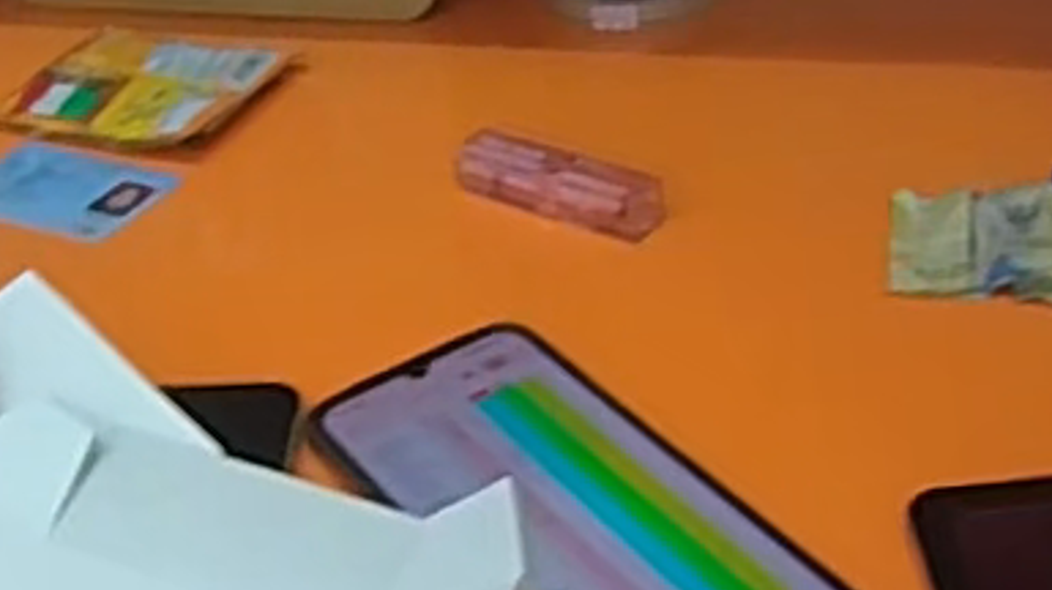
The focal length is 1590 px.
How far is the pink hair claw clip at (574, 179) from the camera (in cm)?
59.4
